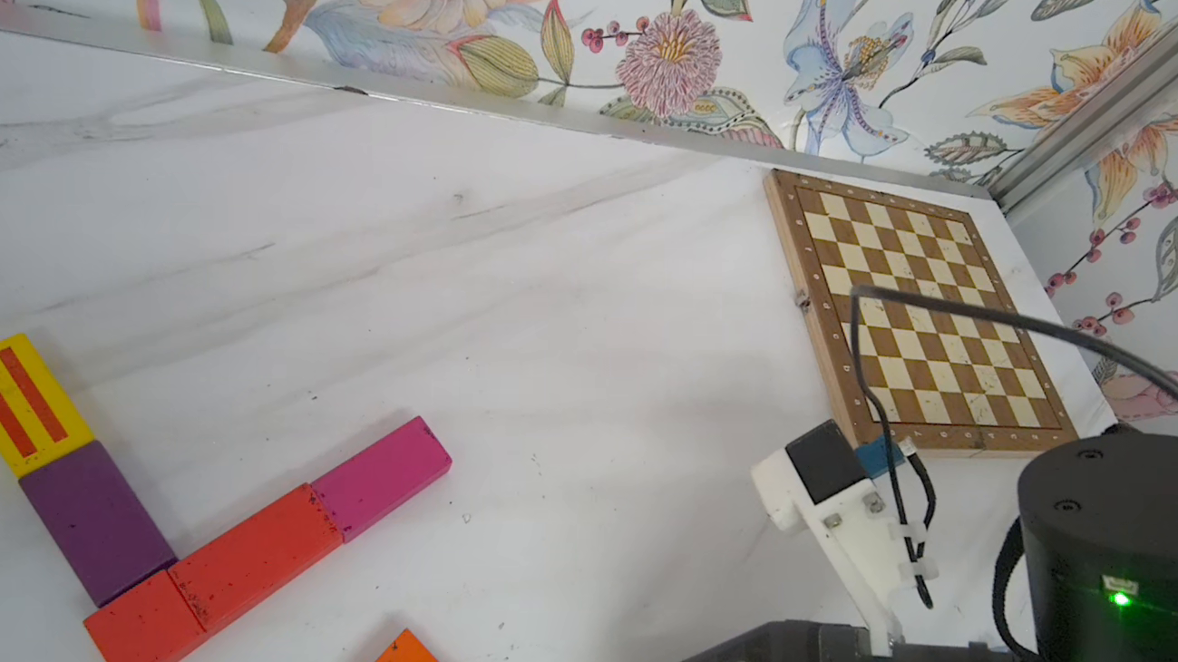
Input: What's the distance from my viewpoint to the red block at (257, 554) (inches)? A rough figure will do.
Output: Close to 10 in.
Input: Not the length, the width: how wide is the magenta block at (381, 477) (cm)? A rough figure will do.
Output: 3 cm or so.
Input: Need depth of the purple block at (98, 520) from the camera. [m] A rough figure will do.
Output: Looks like 0.24 m.
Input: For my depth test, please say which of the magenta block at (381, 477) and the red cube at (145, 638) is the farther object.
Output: Looks like the magenta block.
